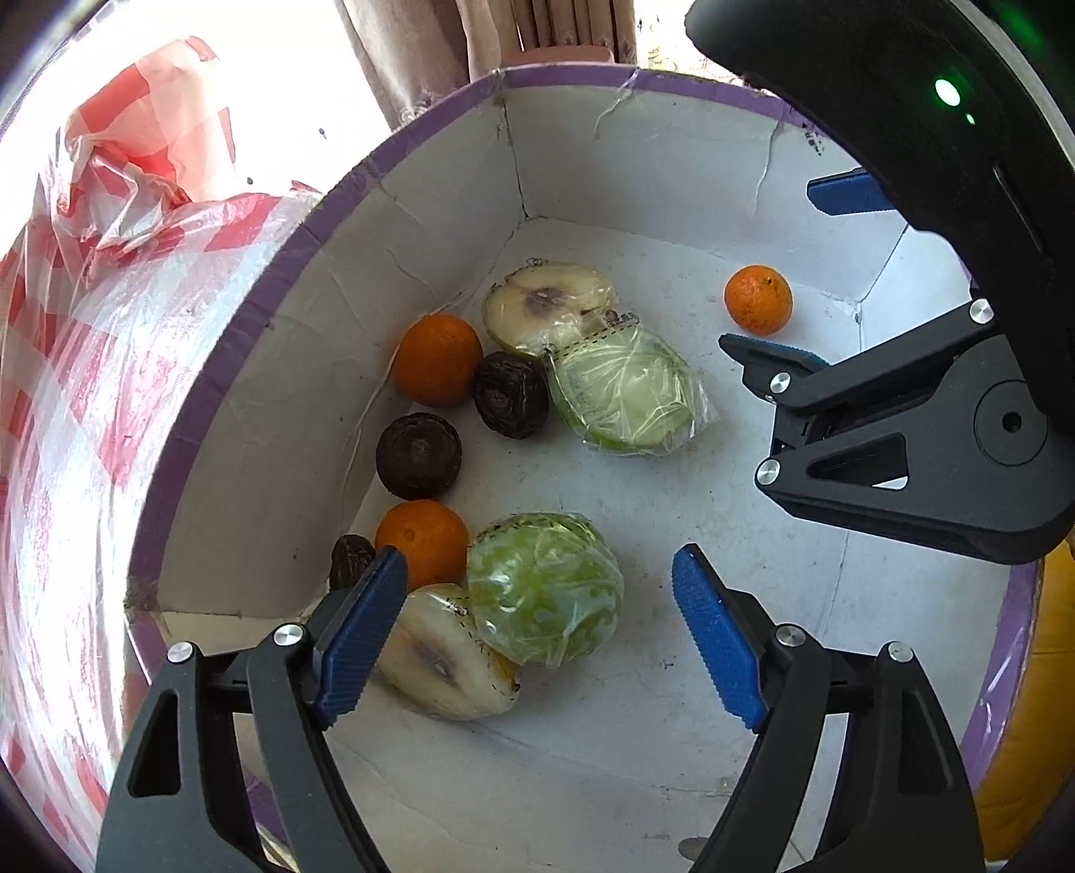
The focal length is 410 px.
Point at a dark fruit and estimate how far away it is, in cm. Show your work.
Position in the image: (420, 450)
Edge pixels: (375, 456), (461, 456)
Span in the image = 461 − 375 = 86 px
True span ≈ 3.9 cm
Depth = focal length × true span ÷ span in the image = 410 × 3.9 ÷ 86 = 18.6 cm
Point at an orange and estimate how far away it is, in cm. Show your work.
Position in the image: (438, 356)
Edge pixels: (422, 403), (453, 315)
Span in the image = √((453 − 422)² + (403 − 315)²) = 93 px
True span ≈ 4.4 cm
Depth = focal length × true span ÷ span in the image = 410 × 4.4 ÷ 93 = 19.4 cm
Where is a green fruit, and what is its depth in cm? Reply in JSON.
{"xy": [543, 574], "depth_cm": 12.3}
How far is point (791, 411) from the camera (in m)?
0.093
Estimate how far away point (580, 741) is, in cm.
14.5
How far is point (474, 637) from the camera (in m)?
0.135
